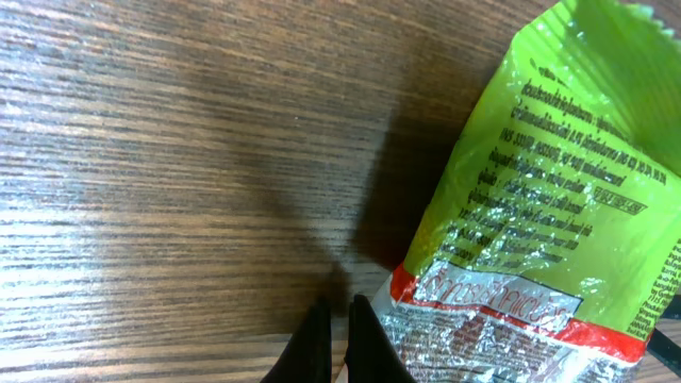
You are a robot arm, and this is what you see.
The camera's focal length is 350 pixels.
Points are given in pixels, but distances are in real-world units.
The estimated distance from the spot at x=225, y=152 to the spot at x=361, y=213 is 0.037 metres.
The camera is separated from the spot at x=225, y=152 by 0.074 metres.
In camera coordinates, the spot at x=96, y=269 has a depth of 0.073 metres.
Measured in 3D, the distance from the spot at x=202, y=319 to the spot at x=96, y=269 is 0.026 metres.
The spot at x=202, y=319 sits 0.085 metres from the camera.
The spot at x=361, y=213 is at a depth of 0.091 metres.
